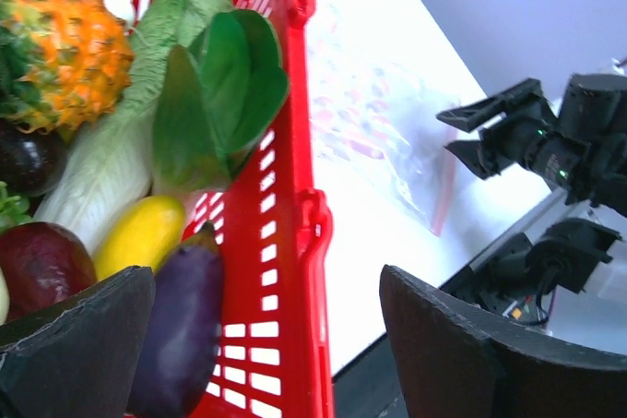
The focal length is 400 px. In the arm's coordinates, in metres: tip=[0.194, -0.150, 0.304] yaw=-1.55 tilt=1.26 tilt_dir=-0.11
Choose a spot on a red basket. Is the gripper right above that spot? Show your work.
Red basket: pixel (266, 403)
Where the gripper would land: (186, 326)
Error right in the picture: about 0.043 m
Error up in the picture: about -0.047 m
Picture right, in the arm's axes = (cos(yaw), sin(yaw)) = (cos(-1.55), sin(-1.55)) = (0.021, -1.000)
Picture up, in the arm's axes = (-sin(yaw), cos(yaw)) = (1.000, 0.021)
Move = error right * picture right + error up * picture up = 0.043 * (0.021, -1.000) + (-0.047) * (1.000, 0.021) = (-0.046, -0.044) m
New position = tip + move = (0.194, -0.150) + (-0.046, -0.044) = (0.148, -0.194) m
Distance to move = sqrt((-0.046)^2 + (-0.044)^2) = 0.064 m
Lined up (within 0.02 m)? 0.064 >= 0.02, so no
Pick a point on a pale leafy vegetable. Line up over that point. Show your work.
Pale leafy vegetable: pixel (106, 180)
Where the gripper would land: (186, 326)
Error right in the picture: about -0.068 m
Error up in the picture: about 0.122 m
Picture right, in the arm's axes = (cos(yaw), sin(yaw)) = (cos(-1.55), sin(-1.55)) = (0.021, -1.000)
Picture up, in the arm's axes = (-sin(yaw), cos(yaw)) = (1.000, 0.021)
Move = error right * picture right + error up * picture up = -0.068 * (0.021, -1.000) + 0.122 * (1.000, 0.021) = (0.121, 0.071) m
New position = tip + move = (0.194, -0.150) + (0.121, 0.071) = (0.315, -0.079) m
Distance to move = sqrt(0.121^2 + 0.071^2) = 0.140 m
Lined up before moving (within 0.02 m)? 0.140 >= 0.02, so no
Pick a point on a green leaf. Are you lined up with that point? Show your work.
Green leaf: pixel (190, 168)
Where the gripper would land: (186, 326)
Error right in the picture: about -0.013 m
Error up in the picture: about 0.101 m
Picture right, in the arm's axes = (cos(yaw), sin(yaw)) = (cos(-1.55), sin(-1.55)) = (0.021, -1.000)
Picture up, in the arm's axes = (-sin(yaw), cos(yaw)) = (1.000, 0.021)
Move = error right * picture right + error up * picture up = -0.013 * (0.021, -1.000) + 0.101 * (1.000, 0.021) = (0.101, 0.015) m
New position = tip + move = (0.194, -0.150) + (0.101, 0.015) = (0.295, -0.135) m
Distance to move = sqrt(0.101^2 + 0.015^2) = 0.102 m
Lined up (within 0.02 m)? 0.102 >= 0.02, so no
